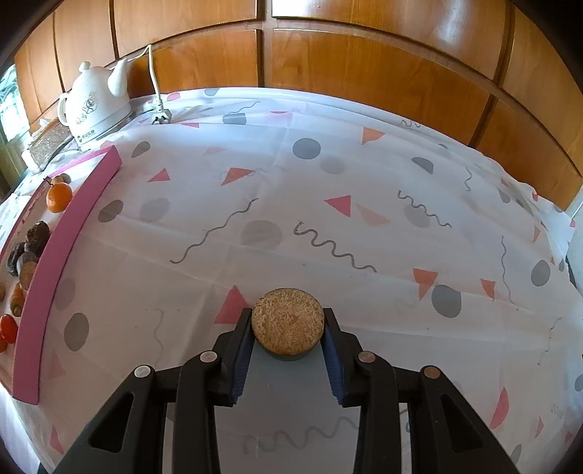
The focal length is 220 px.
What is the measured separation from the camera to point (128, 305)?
12.3 centimetres

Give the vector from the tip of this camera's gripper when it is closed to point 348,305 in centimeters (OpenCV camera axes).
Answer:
(3.8, -0.4, 0.6)

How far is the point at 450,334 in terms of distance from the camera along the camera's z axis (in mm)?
120

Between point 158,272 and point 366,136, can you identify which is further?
point 366,136

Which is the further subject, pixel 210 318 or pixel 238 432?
pixel 210 318

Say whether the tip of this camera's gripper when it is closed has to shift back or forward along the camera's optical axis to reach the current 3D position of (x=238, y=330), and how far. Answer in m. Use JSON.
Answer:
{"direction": "back", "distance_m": 0.034}

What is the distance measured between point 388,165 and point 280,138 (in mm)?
124

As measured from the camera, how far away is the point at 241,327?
0.321ft

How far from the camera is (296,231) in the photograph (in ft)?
0.553

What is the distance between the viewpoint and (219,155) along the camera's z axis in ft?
0.723

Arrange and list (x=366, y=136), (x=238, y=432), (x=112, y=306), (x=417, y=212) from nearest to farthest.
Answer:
1. (x=238, y=432)
2. (x=112, y=306)
3. (x=417, y=212)
4. (x=366, y=136)

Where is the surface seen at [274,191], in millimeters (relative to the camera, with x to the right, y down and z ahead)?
(-10, -55, 192)

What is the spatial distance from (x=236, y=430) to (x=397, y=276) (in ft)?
0.472

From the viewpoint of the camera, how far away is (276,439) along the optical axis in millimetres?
88

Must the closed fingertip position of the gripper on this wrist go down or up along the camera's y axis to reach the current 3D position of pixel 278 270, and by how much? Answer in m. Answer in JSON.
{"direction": "up", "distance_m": 0.026}

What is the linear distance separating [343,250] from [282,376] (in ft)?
0.316

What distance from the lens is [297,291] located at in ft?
0.360

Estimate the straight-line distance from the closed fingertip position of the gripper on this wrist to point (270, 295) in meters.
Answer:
0.028

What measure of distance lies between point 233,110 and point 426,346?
0.371 metres

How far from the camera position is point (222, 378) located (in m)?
0.068

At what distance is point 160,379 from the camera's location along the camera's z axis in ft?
0.214

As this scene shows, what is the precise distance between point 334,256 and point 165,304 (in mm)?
120

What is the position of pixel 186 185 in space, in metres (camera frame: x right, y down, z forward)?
(-0.095, -0.065, 0.191)

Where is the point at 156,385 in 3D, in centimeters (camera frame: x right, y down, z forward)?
(-4.8, 4.8, 6.2)

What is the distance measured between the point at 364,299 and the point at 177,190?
184 millimetres

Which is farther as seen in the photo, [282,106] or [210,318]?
[282,106]

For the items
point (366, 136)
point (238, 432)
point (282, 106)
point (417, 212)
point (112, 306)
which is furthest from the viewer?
point (282, 106)
